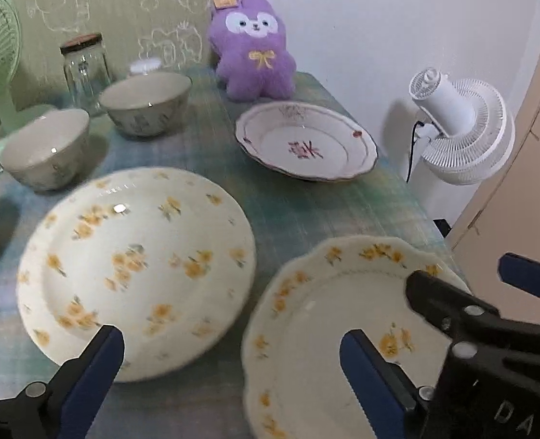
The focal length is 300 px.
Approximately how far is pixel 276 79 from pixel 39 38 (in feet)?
1.543

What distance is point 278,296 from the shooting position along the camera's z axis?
201 mm

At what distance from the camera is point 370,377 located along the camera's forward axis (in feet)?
0.271

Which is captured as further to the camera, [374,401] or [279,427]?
[279,427]

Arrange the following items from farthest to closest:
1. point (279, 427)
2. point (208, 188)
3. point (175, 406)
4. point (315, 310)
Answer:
point (208, 188)
point (315, 310)
point (175, 406)
point (279, 427)

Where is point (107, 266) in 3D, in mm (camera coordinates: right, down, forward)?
(-140, 39, 227)

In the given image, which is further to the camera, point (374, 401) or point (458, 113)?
point (458, 113)

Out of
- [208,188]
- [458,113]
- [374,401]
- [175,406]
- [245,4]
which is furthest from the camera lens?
[458,113]

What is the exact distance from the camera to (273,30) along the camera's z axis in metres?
0.434

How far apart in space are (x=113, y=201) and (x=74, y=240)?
0.178 ft

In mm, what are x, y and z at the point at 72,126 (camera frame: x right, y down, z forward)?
(-242, -125, 299)

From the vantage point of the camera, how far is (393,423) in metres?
0.063

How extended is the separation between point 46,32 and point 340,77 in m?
0.644

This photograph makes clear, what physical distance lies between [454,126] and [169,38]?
0.623 metres

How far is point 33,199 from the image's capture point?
282 mm

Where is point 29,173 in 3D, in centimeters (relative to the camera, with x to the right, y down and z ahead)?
(-24.3, -5.5, 22.8)

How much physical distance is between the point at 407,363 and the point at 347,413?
0.205 feet

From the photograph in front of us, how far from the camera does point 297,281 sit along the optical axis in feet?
0.702

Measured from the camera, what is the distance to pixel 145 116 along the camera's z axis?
314mm

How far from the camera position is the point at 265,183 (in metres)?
0.326

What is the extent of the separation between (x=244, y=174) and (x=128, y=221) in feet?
0.455

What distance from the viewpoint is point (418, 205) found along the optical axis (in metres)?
0.335

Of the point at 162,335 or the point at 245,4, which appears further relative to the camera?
the point at 245,4
